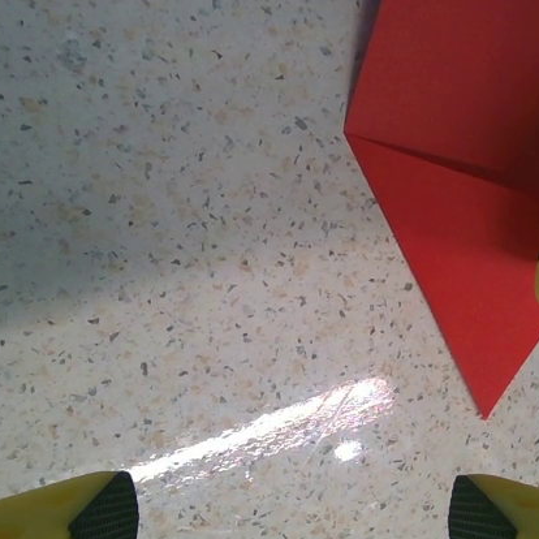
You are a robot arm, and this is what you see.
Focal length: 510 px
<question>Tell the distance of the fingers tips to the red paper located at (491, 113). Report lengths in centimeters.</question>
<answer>about 16.0 centimeters</answer>
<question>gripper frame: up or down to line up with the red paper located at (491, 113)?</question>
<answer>up</answer>
